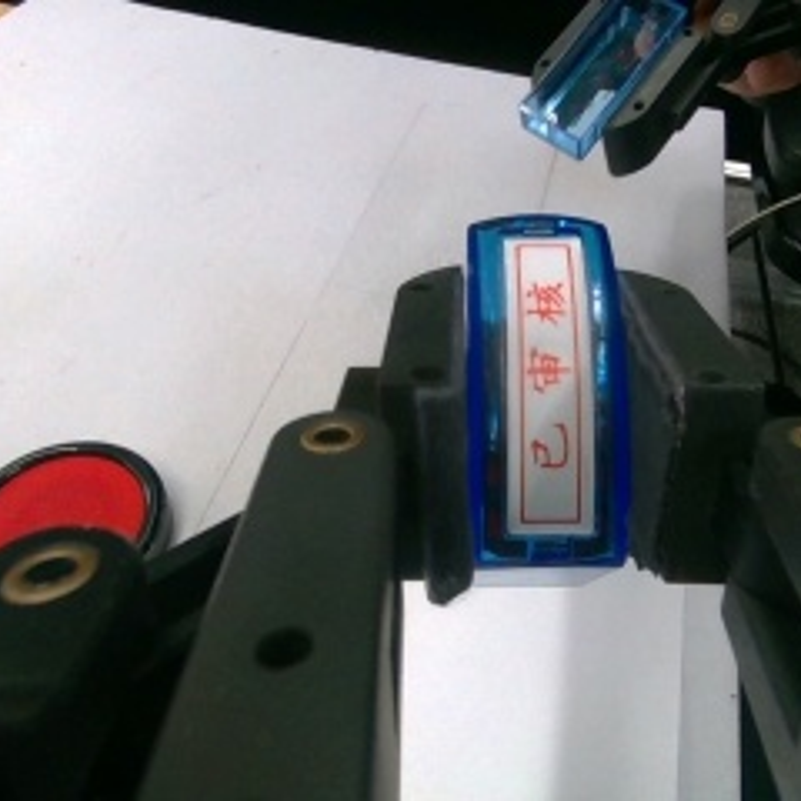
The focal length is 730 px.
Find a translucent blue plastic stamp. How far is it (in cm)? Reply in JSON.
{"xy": [549, 415], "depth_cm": 10.1}
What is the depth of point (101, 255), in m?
0.352
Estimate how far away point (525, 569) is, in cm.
10.4
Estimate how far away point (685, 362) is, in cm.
8.9
